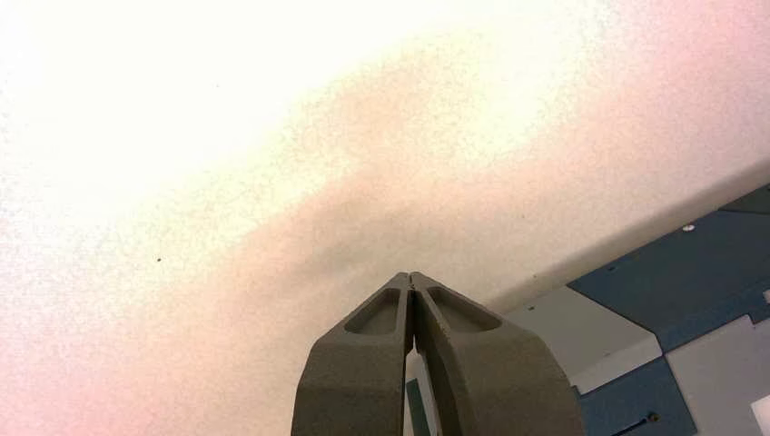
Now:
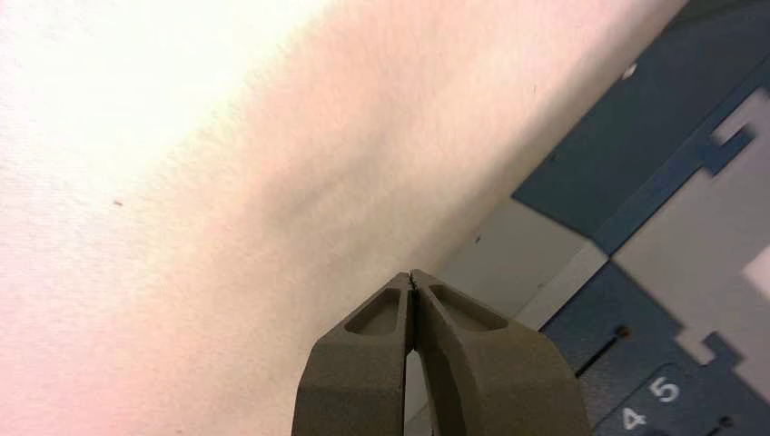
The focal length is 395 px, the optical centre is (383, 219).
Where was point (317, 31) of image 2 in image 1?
[351, 159]
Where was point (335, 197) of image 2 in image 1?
[344, 289]
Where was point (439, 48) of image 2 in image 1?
[444, 185]
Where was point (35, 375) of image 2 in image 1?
[47, 411]
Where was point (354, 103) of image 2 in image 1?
[372, 216]
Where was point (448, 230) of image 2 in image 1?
hidden
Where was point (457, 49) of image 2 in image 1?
[458, 187]
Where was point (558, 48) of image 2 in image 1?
[537, 197]
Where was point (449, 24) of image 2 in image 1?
[454, 168]
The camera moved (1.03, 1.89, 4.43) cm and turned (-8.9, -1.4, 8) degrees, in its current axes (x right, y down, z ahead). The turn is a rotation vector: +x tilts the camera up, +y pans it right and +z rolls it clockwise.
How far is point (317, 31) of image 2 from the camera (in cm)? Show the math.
Match in image 1: (351, 159)
Lens distortion: small
Without the rotation = (351, 159) rotated by (8.9, 1.4, -8) degrees = (347, 99)
Disparity in y = 99 - 31 = 68 px
Pixels from centre = 99 - 219 = -120 px
Depth = (focal length * move down - pixels from centre * move ahead) / disparity = (395 * 1.89 - (-120) * 4.43) / 68 = (746.55 - (-531.6)) / 68 = 1278.15 / 68 = 18.8 cm
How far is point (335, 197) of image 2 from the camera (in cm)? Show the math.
Match in image 1: (344, 289)
Lens distortion: small
Without the rotation = (344, 289) rotated by (8.9, 1.4, -8) degrees = (360, 231)
Disparity in y = 231 - 197 = 34 px
Pixels from centre = 231 - 219 = 12 px
Depth = (focal length * move down - pixels from centre * move ahead) / disparity = (395 * 1.89 - 12 * 4.43) / 34 = (746.55 - 53.16) / 34 = 693.39 / 34 = 20.4 cm
